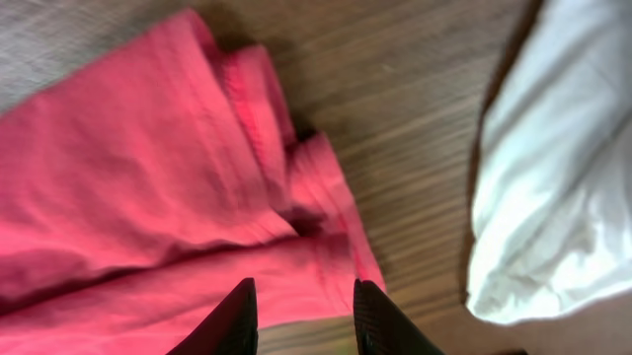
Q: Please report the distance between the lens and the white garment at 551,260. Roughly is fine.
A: 0.17 metres.
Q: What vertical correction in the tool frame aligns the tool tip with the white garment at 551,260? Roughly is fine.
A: 0.04 metres down.
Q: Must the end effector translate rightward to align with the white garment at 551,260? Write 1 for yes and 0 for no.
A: 1
